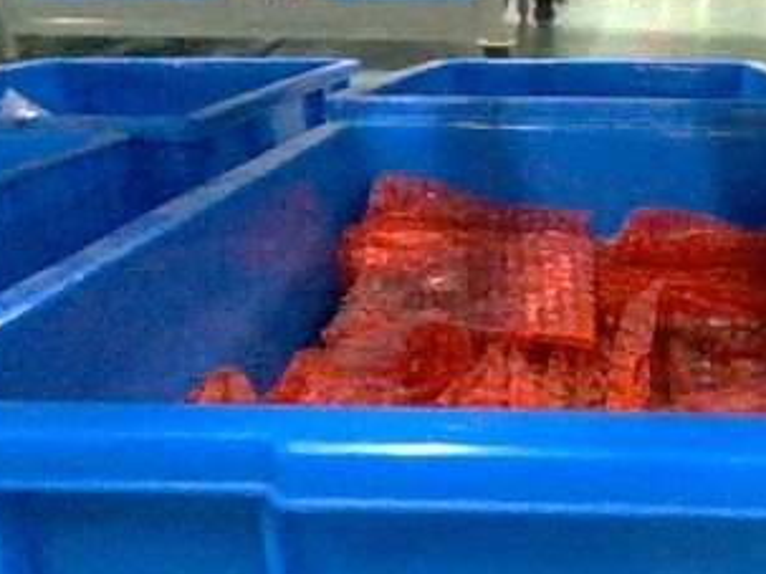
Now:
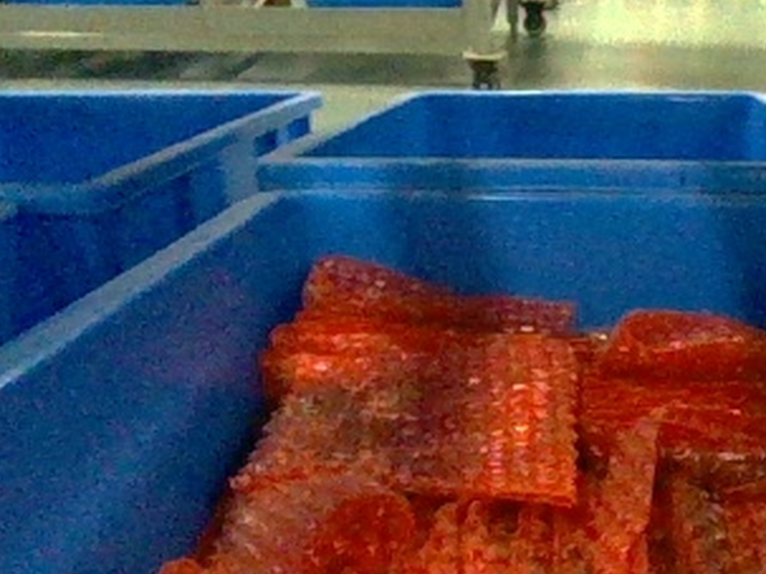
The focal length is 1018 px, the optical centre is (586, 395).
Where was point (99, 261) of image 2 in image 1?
[194, 177]
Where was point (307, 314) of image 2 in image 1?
[372, 217]
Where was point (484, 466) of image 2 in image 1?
[522, 318]
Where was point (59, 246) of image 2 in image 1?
[163, 164]
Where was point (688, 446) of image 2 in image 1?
[683, 315]
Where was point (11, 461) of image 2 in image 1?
[190, 272]
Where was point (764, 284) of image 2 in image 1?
[748, 201]
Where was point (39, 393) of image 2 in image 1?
[204, 229]
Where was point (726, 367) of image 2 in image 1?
[714, 256]
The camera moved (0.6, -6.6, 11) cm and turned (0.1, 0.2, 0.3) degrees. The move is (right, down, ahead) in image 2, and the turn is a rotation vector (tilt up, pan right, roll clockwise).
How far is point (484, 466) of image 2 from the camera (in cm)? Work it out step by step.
Same point in image 1: (522, 318)
Lens distortion: small
Without the rotation = (522, 318) rotated by (-0.1, -0.2, -0.3) degrees = (518, 320)
Disparity in y = 320 − 466 = -146 px
Pixels from centre = 320 − 395 = -75 px
Depth = (focal length × move down − pixels from centre × move ahead) ÷ disparity = (1018 × (-6.6) − (-75) × 11) ÷ (-146) = (-6718.8 − (-825)) ÷ (-146) = -5893.8 ÷ (-146) = 40.4 cm
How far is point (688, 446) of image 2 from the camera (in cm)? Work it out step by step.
Same point in image 1: (683, 315)
Lens distortion: small
Without the rotation = (683, 315) rotated by (-0.1, -0.2, -0.3) degrees = (679, 316)
Disparity in y = 316 − 446 = -130 px
Pixels from centre = 316 − 395 = -79 px
Depth = (focal length × move down − pixels from centre × move ahead) ÷ disparity = (1018 × (-6.6) − (-79) × 11) ÷ (-130) = (-6718.8 − (-869)) ÷ (-130) = -5849.8 ÷ (-130) = 45.0 cm
